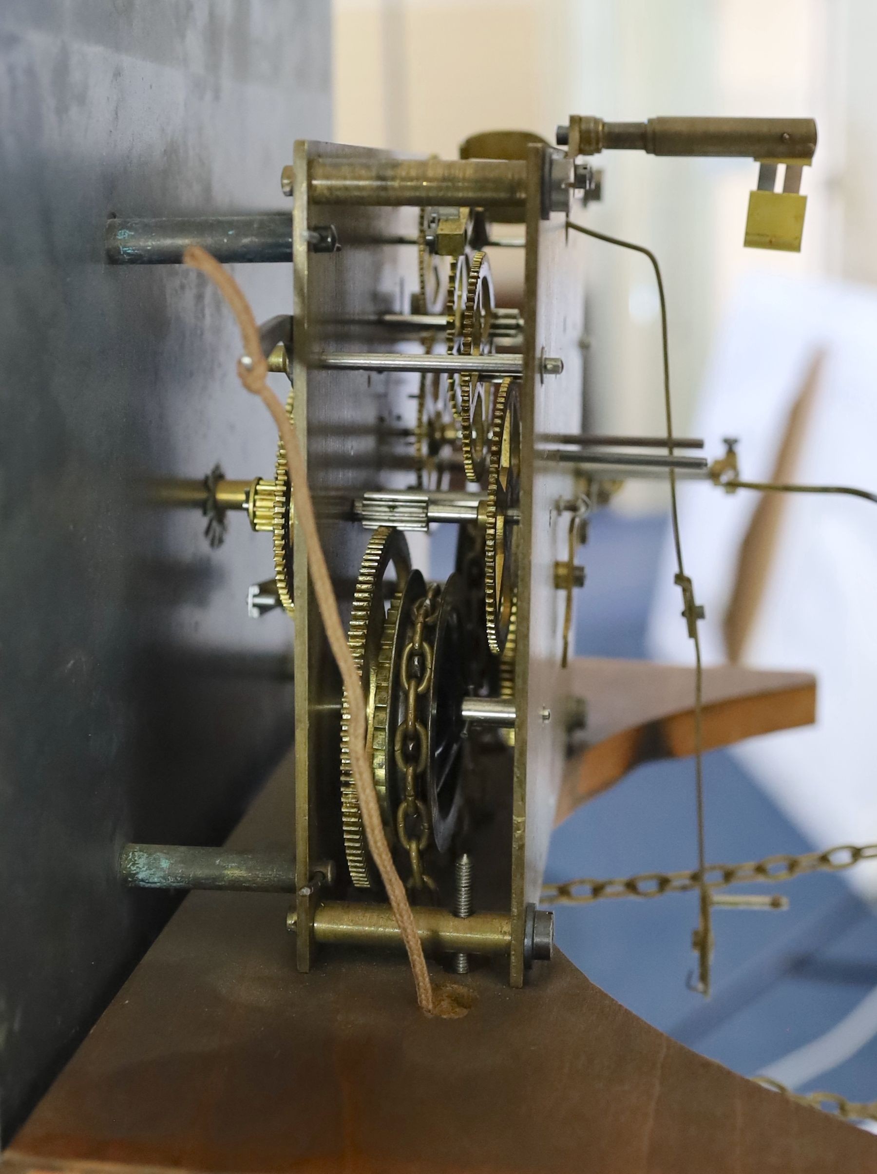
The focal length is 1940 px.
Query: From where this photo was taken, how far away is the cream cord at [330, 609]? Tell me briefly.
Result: The distance between the lens and the cream cord at [330, 609] is 34.9cm.
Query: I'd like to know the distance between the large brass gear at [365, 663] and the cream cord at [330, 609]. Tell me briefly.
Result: The distance from the large brass gear at [365, 663] to the cream cord at [330, 609] is 4.6cm.
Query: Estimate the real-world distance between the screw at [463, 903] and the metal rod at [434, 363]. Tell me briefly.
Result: Measured in 3D, the distance from the screw at [463, 903] to the metal rod at [434, 363] is 10.8cm.
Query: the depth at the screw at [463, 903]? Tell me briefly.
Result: Relative to the camera, the screw at [463, 903] sits at a depth of 38.5cm.
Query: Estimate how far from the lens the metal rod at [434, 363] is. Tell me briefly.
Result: From the lens, the metal rod at [434, 363] is about 38.8cm away.
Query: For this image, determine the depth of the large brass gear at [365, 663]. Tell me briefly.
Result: Relative to the camera, the large brass gear at [365, 663] sits at a depth of 39.3cm.
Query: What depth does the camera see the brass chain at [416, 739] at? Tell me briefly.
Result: The camera sees the brass chain at [416, 739] at a depth of 39.4cm.
